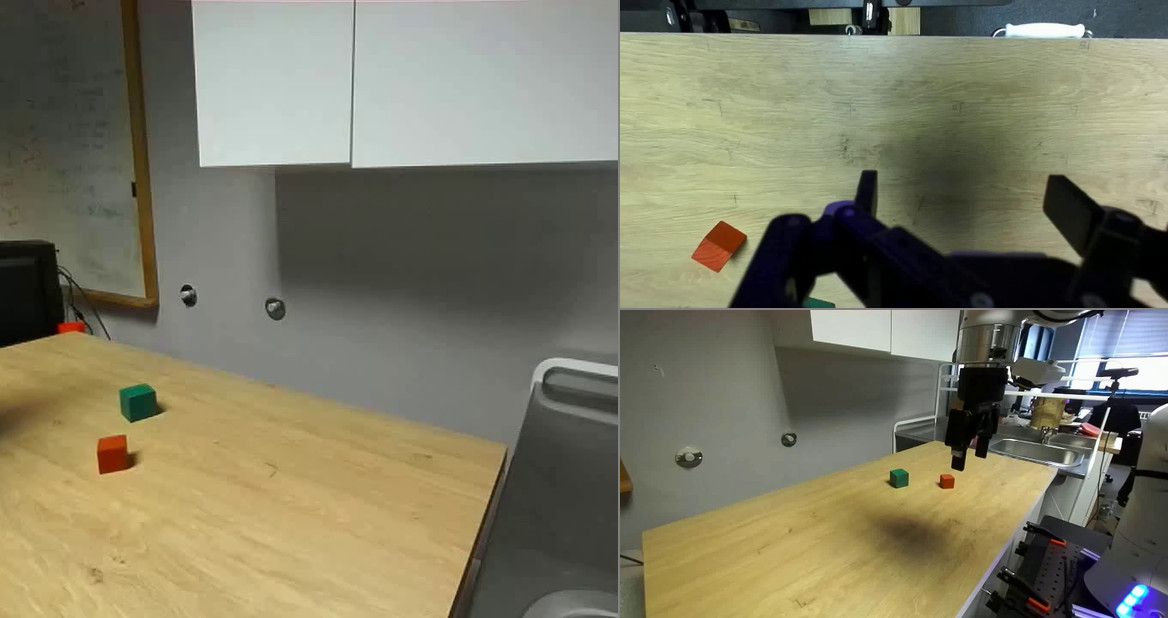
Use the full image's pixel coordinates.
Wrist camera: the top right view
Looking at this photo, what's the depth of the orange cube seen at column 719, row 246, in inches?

It's roughly 15.3 inches from the lens.

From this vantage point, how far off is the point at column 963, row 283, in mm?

76 millimetres or so.

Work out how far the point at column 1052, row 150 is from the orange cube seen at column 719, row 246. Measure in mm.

422 millimetres or so.

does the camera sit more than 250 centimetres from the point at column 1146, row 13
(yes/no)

no

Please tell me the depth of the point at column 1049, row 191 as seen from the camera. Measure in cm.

15.5 centimetres or so.

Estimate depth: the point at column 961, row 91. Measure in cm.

It's roughly 35.2 centimetres from the lens.

